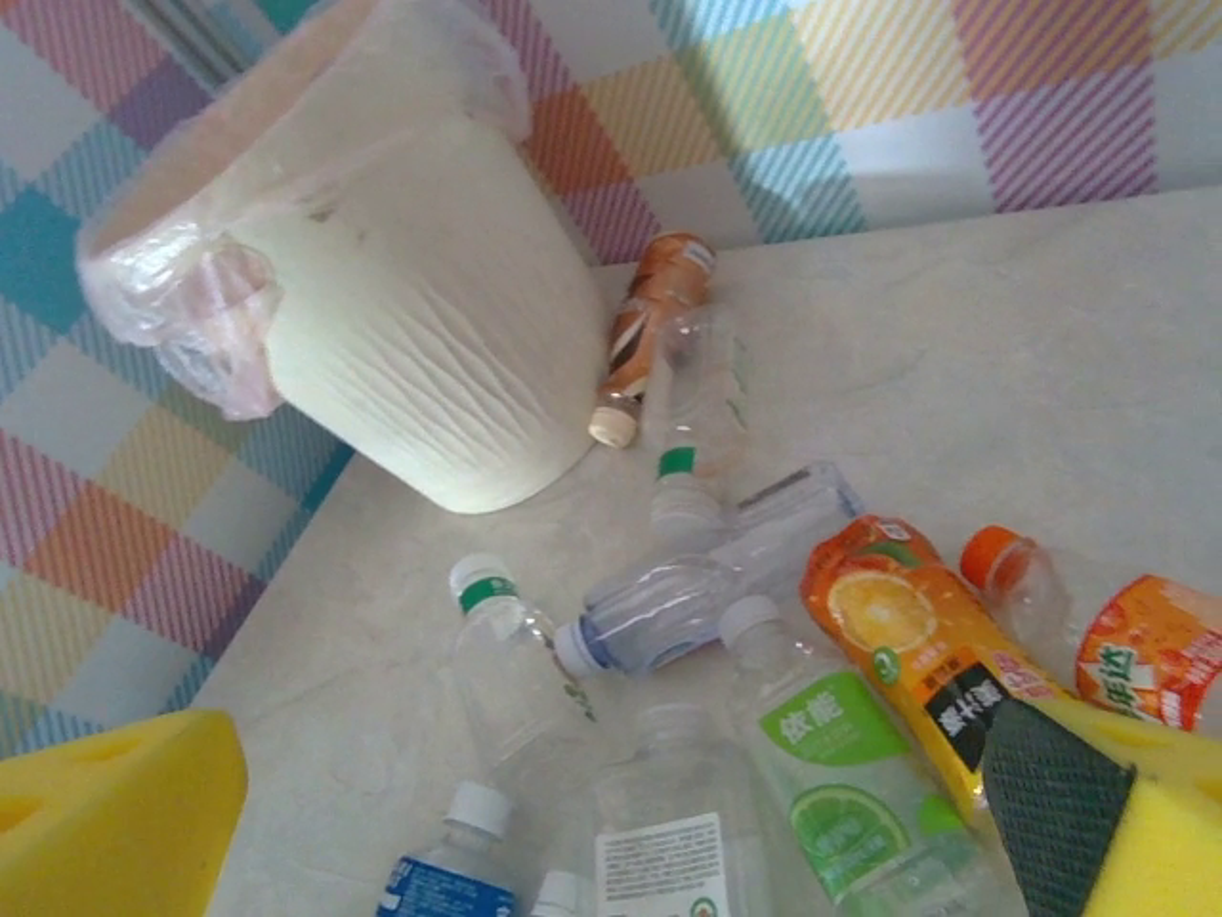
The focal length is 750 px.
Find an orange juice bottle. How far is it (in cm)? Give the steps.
Pixel: (881, 591)
Edge pixels: (884, 695), (987, 617)
Span in pixels = √((987 - 884)² + (695 - 617)²) = 129 px
Actual span ≈ 5.2 cm
Depth = focal length · actual span / span in pixels = 750 · 5.2 / 129 = 30.2 cm
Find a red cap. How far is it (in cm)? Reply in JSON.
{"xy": [986, 545], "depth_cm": 33.5}
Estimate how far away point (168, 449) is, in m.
0.693
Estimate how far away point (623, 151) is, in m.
0.600
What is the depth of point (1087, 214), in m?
0.452
